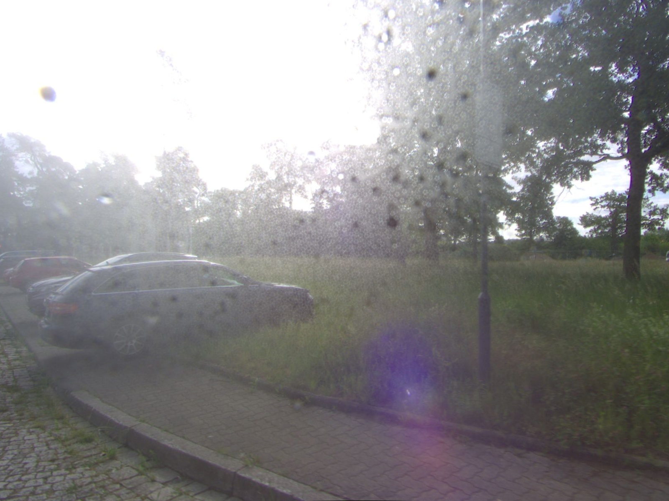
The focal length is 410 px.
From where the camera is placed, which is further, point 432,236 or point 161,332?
point 432,236

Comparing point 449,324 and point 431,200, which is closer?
point 449,324

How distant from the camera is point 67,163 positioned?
5576 cm

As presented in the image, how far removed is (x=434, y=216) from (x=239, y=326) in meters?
24.3

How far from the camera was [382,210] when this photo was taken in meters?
27.8

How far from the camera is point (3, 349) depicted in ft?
24.2

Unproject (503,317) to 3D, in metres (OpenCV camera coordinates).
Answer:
(2.30, 0.89, 5.45)

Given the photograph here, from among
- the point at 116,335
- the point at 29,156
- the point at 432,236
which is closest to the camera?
the point at 116,335

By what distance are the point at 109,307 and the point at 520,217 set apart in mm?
17437

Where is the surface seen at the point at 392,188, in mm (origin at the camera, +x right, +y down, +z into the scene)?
(3878, -3904, 27018)

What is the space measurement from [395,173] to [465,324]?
22684mm

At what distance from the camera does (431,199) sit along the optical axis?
31.0 m

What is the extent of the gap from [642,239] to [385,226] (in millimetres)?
14698

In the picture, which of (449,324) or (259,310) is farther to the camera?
(259,310)

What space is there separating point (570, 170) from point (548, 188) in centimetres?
133

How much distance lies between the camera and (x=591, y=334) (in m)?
4.29

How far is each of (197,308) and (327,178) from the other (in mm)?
66213

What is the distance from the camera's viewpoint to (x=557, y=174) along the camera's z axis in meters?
19.8

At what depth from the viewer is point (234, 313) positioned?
7.28m

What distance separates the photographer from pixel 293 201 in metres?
71.9

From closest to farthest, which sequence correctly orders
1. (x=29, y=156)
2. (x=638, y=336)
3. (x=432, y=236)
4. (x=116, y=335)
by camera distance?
(x=638, y=336), (x=116, y=335), (x=432, y=236), (x=29, y=156)

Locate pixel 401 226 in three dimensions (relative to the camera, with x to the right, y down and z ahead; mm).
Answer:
(5206, -1812, 31677)

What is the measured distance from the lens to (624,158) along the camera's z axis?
16.5 metres
